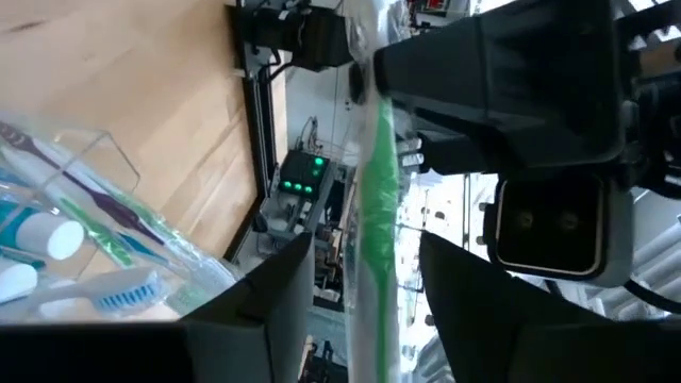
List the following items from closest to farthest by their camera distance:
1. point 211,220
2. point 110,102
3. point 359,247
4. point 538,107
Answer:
point 359,247 < point 538,107 < point 110,102 < point 211,220

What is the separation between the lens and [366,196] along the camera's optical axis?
9.9 cm

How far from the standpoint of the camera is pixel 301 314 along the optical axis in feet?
0.274

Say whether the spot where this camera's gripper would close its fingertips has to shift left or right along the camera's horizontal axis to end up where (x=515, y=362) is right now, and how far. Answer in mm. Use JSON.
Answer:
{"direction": "right", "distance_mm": 20}

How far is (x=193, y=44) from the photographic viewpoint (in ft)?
1.357

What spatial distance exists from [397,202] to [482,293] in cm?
3.5

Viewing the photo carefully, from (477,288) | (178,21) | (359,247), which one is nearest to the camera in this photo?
(477,288)

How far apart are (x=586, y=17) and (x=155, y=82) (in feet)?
1.254

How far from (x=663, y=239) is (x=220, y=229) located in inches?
159.90

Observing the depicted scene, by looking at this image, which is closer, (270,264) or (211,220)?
(270,264)

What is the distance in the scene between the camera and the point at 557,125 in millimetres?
119

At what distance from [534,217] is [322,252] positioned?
11.738 feet

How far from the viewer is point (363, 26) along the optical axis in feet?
0.352

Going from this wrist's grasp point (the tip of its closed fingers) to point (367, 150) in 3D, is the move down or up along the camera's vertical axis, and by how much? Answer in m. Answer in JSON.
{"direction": "up", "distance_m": 0.030}

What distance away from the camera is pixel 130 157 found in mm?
358

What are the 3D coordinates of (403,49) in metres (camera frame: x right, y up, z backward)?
(0.020, 0.042, -0.104)

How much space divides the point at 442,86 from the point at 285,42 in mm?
457

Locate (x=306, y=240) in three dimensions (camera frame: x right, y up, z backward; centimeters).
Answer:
(-0.9, -1.5, -9.7)

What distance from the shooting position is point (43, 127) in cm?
26.0

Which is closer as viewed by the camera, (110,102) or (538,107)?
(538,107)

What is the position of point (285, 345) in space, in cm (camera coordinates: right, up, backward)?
(-1.1, -3.2, -7.0)

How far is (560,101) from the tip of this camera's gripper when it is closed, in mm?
82

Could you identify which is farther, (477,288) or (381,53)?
(381,53)

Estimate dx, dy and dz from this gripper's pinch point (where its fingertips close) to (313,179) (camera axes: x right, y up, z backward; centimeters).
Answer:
(-29.1, 12.6, -369.3)

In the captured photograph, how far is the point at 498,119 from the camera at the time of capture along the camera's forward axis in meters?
0.116

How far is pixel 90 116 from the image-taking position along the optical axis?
29.9 cm
